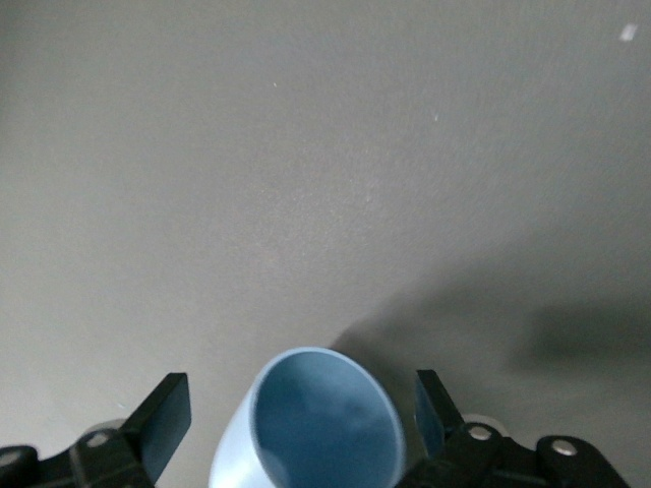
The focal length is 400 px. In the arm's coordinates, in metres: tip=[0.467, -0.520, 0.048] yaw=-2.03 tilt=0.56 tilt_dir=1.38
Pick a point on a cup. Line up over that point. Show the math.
Cup: at (315, 424)
Spot straight below the gripper: (342, 362)
Error right in the image ~ -0.008 m
Error up in the image ~ -0.029 m
Image right, in the arm's axes = (cos(yaw), sin(yaw)) = (cos(-2.03), sin(-2.03)) = (-0.443, -0.896)
Image up, in the arm's axes = (-sin(yaw), cos(yaw)) = (0.896, -0.443)
Move = error right * image right + error up * image up = -0.008 * (-0.443, -0.896) + (-0.029) * (0.896, -0.443) = (-0.022, 0.020) m
New position = tip + move = (0.467, -0.520) + (-0.022, 0.020) = (0.445, -0.500) m
Length of the move = sqrt((-0.022)**2 + 0.020**2) = 0.030 m
Lined up before the move (within 0.02 m)? 0.030 >= 0.02, so no
